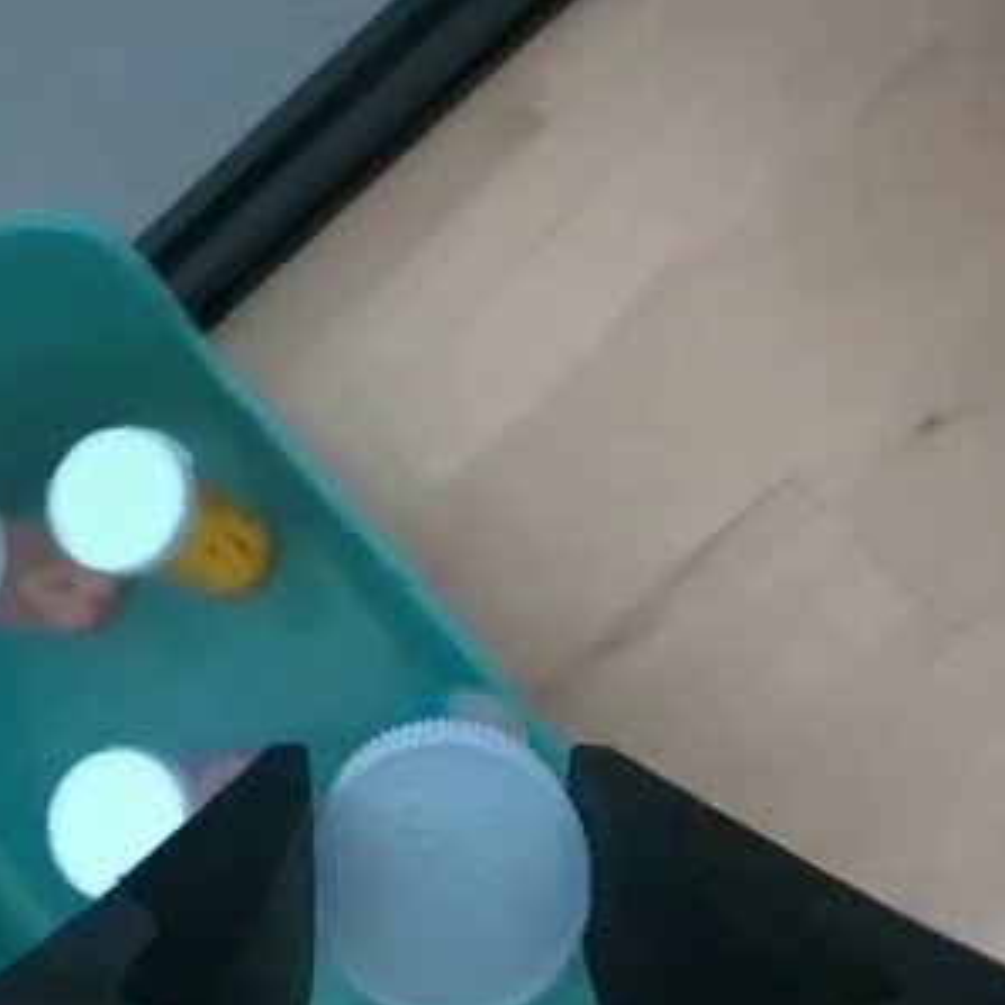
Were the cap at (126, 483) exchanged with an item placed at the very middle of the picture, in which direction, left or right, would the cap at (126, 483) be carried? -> right
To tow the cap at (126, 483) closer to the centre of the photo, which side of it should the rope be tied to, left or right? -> right
